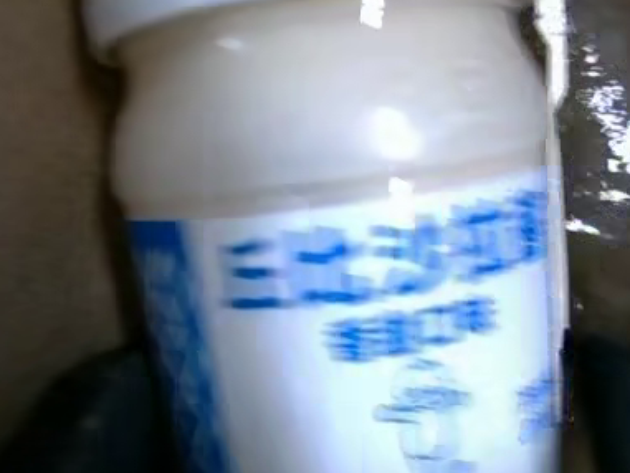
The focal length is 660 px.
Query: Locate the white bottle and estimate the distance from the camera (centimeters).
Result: (336, 300), 7.1 centimeters
